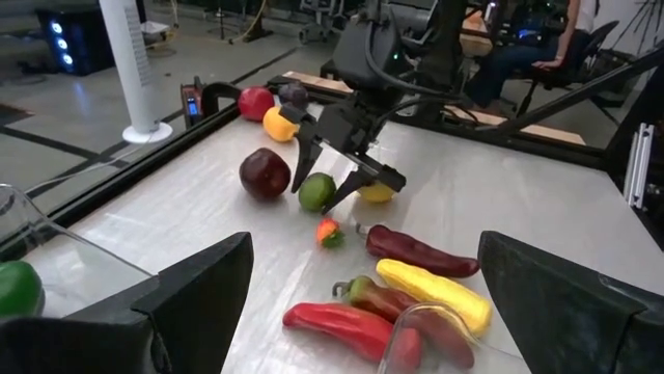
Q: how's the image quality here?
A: Well lit, slightly soft
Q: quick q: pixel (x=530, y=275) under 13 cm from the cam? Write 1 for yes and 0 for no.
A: 1
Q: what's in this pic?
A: A robot gripper is reaching toward a green round fruit on a white tabletop scattered with other fruits and peppers, with another gripper's dark fingers in the foreground.
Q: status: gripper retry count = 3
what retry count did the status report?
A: The gripper retry count is 3.
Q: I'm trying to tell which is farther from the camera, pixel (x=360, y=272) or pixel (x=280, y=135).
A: pixel (x=280, y=135)
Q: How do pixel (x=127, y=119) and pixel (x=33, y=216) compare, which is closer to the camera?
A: pixel (x=33, y=216)
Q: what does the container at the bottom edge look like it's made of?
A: It looks like clear glass or plastic.
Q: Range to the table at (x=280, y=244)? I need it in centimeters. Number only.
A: 40.0
